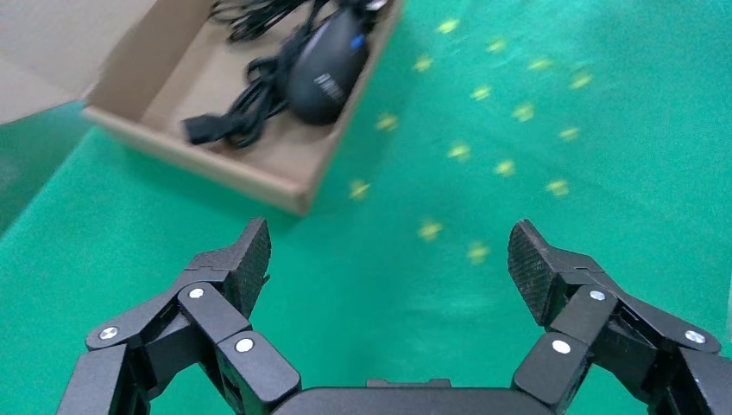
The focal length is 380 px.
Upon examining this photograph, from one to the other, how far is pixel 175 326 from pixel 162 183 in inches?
10.18

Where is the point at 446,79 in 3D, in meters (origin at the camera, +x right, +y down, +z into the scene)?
(0.078, -0.129, 0.366)

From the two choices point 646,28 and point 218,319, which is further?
point 646,28

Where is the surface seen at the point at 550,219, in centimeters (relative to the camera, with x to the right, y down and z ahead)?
(15.8, 0.6, 32.2)

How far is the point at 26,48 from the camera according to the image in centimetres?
25.5

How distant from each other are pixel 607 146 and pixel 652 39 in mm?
145

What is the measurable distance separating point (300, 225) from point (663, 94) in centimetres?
37.1

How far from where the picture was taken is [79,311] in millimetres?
288

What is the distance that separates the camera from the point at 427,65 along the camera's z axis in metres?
0.37

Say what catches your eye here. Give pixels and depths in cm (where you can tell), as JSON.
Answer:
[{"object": "mouse", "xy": [327, 66], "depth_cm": 28.8}, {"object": "box", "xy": [217, 164], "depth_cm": 27.6}, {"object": "cable plug", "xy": [203, 130]}]

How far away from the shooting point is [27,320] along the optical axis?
0.28 metres

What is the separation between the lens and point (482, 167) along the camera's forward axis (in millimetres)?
337

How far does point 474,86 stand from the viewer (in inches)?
14.31

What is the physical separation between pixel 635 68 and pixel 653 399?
0.39 m

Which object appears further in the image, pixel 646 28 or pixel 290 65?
pixel 646 28

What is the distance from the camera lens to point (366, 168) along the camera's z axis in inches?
13.17

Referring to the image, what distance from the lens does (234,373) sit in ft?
0.27

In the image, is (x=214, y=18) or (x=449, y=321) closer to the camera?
(x=449, y=321)
